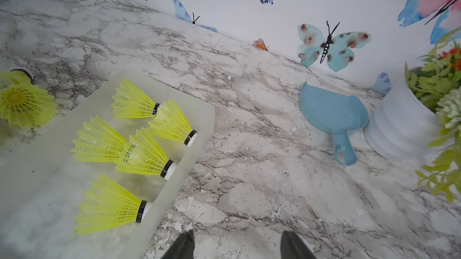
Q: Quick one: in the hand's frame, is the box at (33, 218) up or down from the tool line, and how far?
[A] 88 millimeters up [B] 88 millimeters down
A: [B] 88 millimeters down
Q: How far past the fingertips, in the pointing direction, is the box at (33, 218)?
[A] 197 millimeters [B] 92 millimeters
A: [B] 92 millimeters
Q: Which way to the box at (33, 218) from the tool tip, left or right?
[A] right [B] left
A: [B] left
